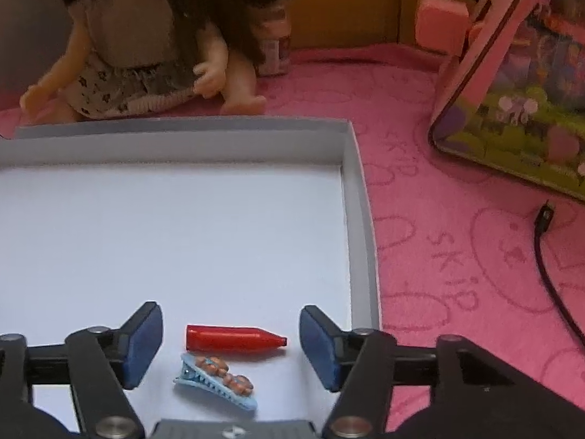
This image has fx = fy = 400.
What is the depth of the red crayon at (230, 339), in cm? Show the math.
Real size ≈ 4.5 cm
Opposite edges: (186, 338), (286, 342)
Apparent size = √((286 - 186)² + (342 - 338)²) = 100 px
Depth = focal length · real size / apparent size = 400 · 4.5 / 100 = 18.0 cm
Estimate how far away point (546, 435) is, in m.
0.043
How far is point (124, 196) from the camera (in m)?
0.260
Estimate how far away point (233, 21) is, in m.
0.302
